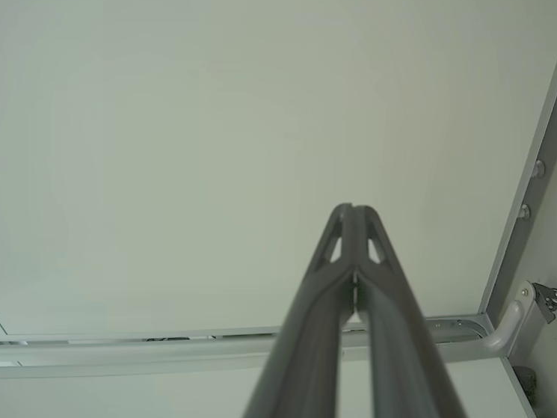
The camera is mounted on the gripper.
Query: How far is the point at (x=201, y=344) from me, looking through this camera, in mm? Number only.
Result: 846
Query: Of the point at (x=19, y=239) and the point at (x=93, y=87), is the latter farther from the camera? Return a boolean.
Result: False
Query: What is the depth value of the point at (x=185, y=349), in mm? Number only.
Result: 837
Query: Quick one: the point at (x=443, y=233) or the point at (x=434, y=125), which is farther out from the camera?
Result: point at (x=443, y=233)
